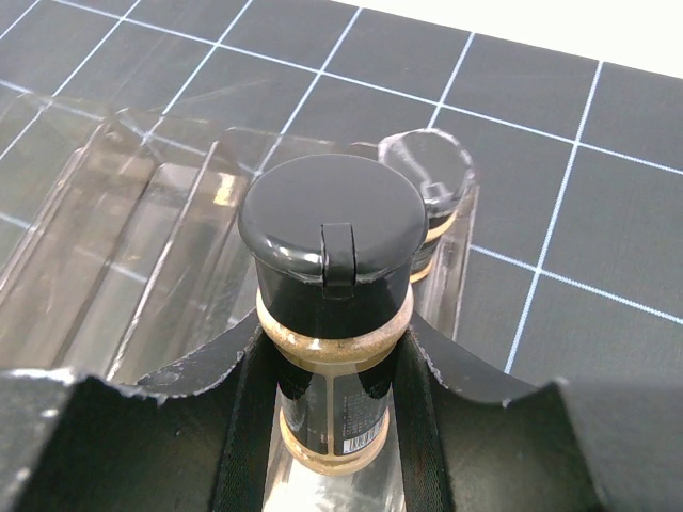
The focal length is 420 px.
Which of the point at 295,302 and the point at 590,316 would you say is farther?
the point at 590,316

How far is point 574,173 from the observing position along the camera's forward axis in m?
0.293

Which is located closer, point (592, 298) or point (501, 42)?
point (592, 298)

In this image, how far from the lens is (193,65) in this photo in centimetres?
36.6

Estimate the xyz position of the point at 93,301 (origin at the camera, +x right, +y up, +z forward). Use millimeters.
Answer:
(-171, -31, 284)

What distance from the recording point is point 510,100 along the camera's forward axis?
32.2 cm

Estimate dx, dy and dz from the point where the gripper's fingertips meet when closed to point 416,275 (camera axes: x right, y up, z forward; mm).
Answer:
(48, 5, 110)

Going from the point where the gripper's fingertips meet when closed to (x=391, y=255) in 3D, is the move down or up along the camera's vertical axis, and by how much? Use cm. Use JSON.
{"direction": "up", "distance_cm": 1.8}

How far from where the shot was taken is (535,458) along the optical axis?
0.030 metres

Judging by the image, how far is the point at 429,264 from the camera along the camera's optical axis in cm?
25.8

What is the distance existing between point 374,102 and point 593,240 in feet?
0.620

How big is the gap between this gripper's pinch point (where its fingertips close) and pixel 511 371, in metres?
0.148

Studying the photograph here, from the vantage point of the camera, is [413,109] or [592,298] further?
[413,109]

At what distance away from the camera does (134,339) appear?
10.67 inches

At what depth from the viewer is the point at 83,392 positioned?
33 millimetres

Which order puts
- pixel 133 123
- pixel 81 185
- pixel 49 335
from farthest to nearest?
pixel 133 123 → pixel 81 185 → pixel 49 335

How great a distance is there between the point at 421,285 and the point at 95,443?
0.807ft

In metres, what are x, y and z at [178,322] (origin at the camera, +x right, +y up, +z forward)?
(-0.108, -0.044, 0.273)

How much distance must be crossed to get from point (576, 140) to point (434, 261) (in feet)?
0.476

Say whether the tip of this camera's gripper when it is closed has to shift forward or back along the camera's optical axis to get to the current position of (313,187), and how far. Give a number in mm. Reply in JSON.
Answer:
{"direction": "back", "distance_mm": 58}

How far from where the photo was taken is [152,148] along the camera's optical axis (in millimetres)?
332

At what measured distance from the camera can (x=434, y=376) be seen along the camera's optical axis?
0.259ft

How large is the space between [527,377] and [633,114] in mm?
217

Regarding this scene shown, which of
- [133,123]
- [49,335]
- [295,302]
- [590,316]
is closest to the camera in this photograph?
[295,302]

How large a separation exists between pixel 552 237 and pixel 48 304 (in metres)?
0.345

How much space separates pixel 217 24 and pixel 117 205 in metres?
0.198

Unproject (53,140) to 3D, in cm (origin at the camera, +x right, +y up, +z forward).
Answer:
(-24.2, 9.7, 34.6)
